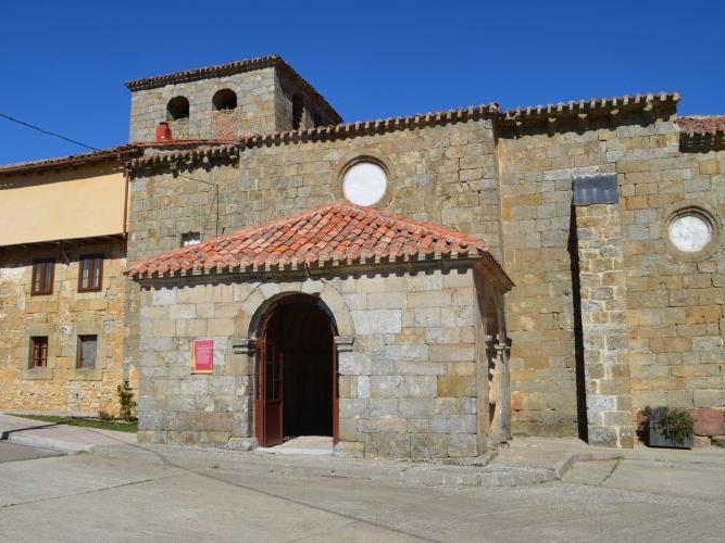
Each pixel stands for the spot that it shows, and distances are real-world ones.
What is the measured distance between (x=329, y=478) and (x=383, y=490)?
1.04 metres

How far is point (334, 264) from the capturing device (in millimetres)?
10186

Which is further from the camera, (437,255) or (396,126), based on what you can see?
(396,126)

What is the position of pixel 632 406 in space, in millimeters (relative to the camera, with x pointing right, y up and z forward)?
(5122, -2574, 12941)

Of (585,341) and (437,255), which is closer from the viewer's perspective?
(437,255)

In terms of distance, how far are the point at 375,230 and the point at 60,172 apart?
12351 mm

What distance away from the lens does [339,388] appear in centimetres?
1005

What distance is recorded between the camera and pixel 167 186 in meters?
17.6

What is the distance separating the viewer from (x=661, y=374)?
43.5 feet

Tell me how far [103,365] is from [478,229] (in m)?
11.0

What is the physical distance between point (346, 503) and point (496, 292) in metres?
5.95

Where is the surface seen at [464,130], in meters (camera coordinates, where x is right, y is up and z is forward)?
(2.22, 3.07, 14.70)

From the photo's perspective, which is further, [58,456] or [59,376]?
[59,376]

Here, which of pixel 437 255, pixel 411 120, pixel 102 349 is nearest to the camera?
pixel 437 255

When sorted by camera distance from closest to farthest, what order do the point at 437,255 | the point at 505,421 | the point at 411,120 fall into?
1. the point at 437,255
2. the point at 505,421
3. the point at 411,120

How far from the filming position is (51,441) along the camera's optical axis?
38.0ft

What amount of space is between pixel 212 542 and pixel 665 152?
12.1 metres

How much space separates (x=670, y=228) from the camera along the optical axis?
45.0 feet

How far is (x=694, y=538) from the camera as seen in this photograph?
20.0ft

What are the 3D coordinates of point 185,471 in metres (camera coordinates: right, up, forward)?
(-2.42, -2.73, 9.04)

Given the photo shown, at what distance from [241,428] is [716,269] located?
377 inches

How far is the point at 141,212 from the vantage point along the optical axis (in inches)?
701

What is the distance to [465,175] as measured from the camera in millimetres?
14565
